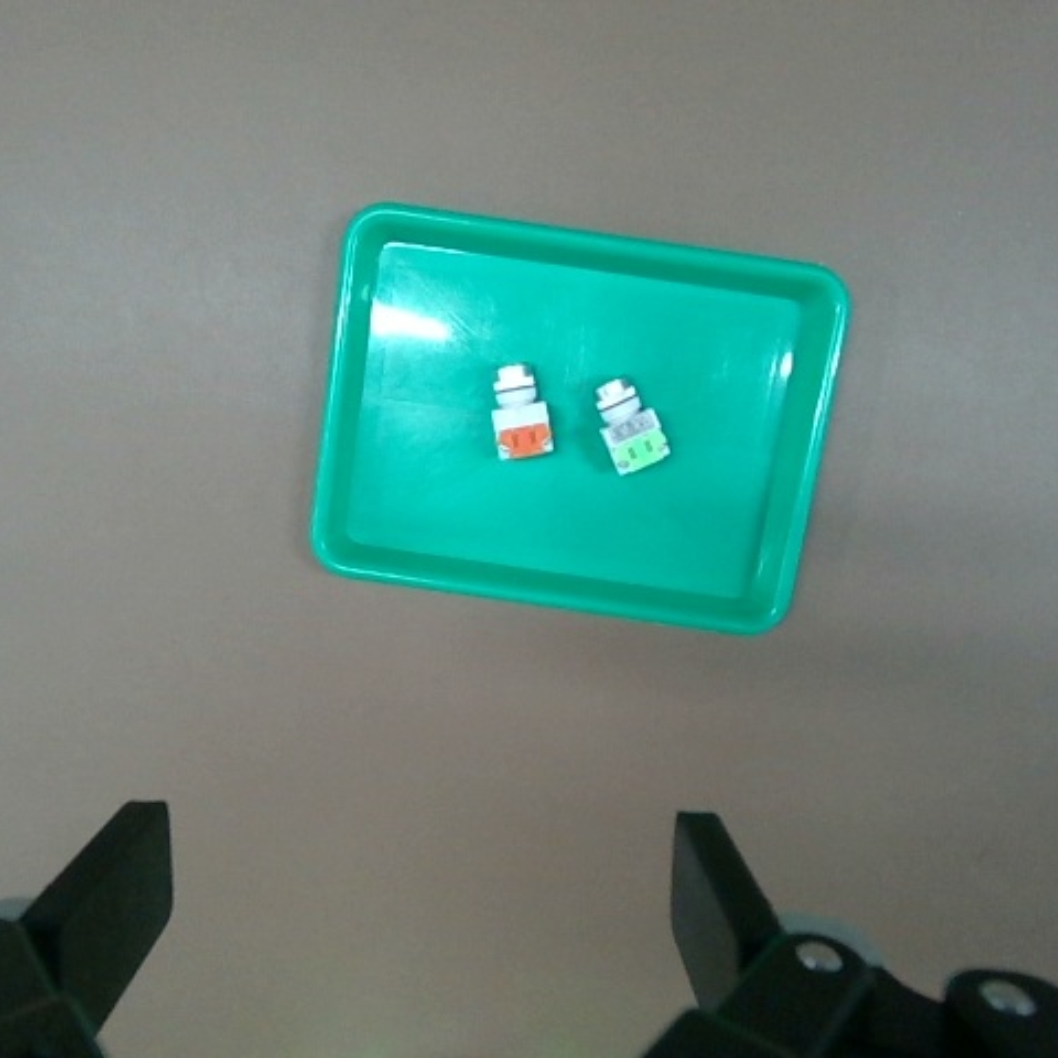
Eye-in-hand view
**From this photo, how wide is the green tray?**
336 mm

